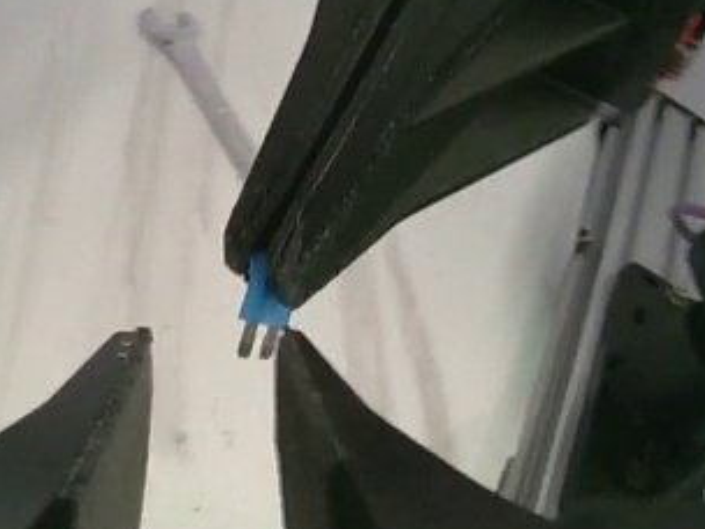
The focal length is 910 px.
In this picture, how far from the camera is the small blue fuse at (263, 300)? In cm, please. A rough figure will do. 16 centimetres.
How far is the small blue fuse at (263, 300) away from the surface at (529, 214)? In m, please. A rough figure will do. 0.45 metres.
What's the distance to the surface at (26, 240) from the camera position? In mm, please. 402 millimetres.
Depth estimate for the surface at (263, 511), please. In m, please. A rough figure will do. 0.38 metres.
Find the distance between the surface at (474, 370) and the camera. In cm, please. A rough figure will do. 49 centimetres.
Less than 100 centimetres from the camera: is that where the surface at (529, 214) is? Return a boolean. True
